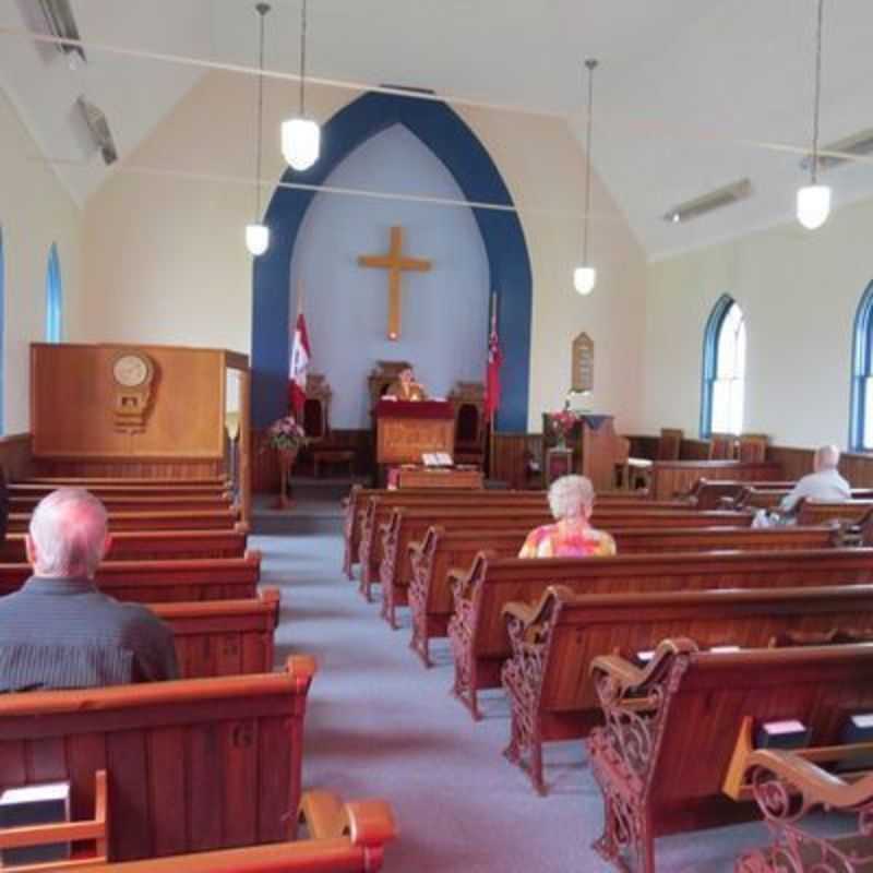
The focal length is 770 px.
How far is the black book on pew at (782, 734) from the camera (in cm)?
203.7
